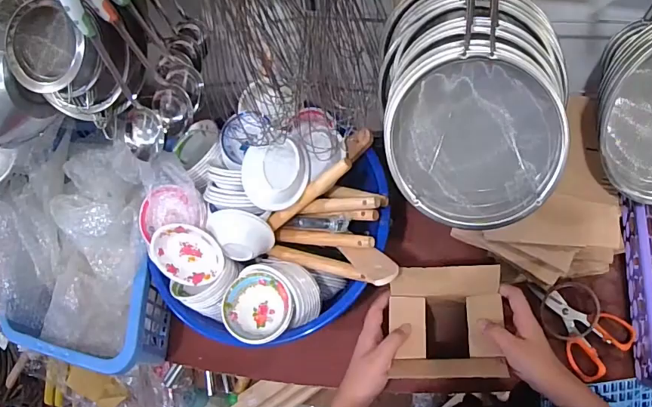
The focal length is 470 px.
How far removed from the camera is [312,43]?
1.852 ft

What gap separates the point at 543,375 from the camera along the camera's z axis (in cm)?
43.6

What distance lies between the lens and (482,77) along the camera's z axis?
0.38m

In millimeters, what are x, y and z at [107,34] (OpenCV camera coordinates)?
(-238, -160, 424)

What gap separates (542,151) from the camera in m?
0.39

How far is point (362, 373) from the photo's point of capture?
48.6 centimetres

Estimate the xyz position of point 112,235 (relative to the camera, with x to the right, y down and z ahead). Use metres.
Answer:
(-0.319, 0.055, 0.635)

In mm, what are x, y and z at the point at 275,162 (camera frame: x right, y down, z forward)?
(-58, -46, 528)

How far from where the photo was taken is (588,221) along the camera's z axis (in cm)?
48.2

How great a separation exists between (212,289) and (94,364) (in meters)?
0.26

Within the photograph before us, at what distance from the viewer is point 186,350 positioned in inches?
27.36

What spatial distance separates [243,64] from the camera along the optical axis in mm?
580

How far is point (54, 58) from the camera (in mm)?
421
